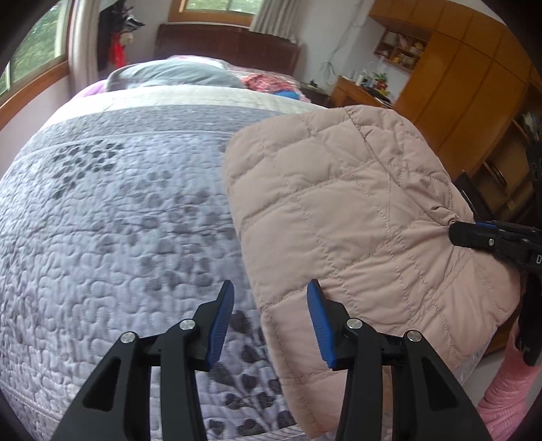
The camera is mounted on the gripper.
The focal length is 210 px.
Question: What's the depth of the spot at pixel (323,77) in this frame, in millimeters? Return JSON.
Answer: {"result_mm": 2332}

Question: Depth to the spot at pixel (212,91), please. Measure in millimeters. Return JSON.
Answer: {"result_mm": 538}

Question: I'm wondering how far the spot at pixel (339,69) is from the spot at pixel (212,91). Measure in millimeters. Return JSON.
Answer: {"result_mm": 2823}

Question: what is the distance from camera to the spot at pixel (339,69) minus the distance to the spot at pixel (328,184)
Measure in millimeters. Return JSON.
Answer: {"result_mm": 2088}

Question: Which object has the greater depth, the spot at pixel (154,206) or the spot at pixel (318,382)? Return JSON.
Answer: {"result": "spot at pixel (154,206)"}

Question: In three-dimensional space, how far apart are the spot at pixel (323,77) and the spot at pixel (154,206), in millimeters? Return JSON.
Answer: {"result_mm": 3148}

Question: How far away from the viewer does the spot at pixel (214,216) sit, in millimeters? Return JSON.
Answer: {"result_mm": 271}

